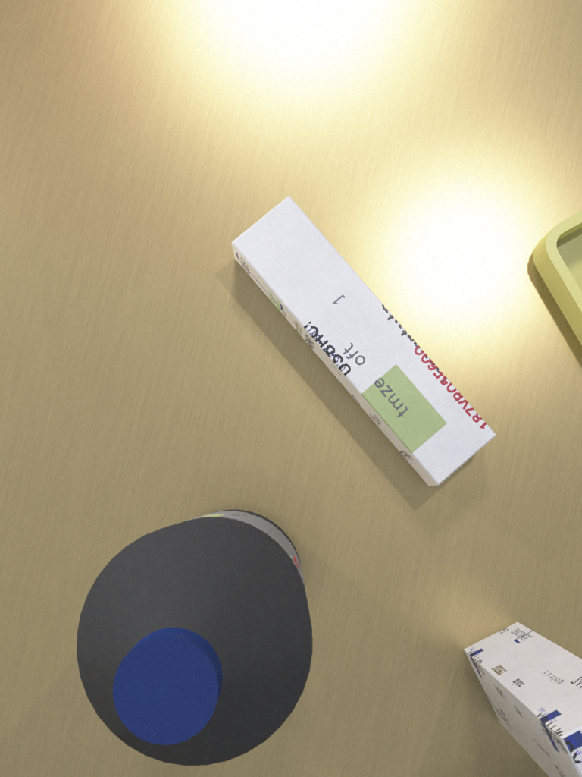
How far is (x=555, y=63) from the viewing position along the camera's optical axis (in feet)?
1.971

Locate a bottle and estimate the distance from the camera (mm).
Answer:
(198, 638), 264 mm

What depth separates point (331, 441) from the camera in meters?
0.571

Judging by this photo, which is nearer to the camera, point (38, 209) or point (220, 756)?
point (220, 756)

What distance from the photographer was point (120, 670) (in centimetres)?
25.3

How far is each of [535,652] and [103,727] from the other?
267 millimetres

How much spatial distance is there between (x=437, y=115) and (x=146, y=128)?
19.5 centimetres

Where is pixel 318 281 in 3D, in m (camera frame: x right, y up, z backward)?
(0.017, 0.065, -0.543)

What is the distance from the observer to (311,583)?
1.841 ft

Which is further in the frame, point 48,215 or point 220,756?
point 48,215

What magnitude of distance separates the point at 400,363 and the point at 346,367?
33 mm

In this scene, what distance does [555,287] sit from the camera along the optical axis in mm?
572

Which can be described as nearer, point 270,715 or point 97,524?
point 270,715

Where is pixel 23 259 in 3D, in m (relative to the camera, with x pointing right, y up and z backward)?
(-0.176, 0.085, -0.584)

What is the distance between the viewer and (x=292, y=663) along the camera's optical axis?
1.037ft

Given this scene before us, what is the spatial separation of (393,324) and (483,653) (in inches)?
7.99

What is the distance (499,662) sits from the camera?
1.621 ft

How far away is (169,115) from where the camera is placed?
59.6 centimetres
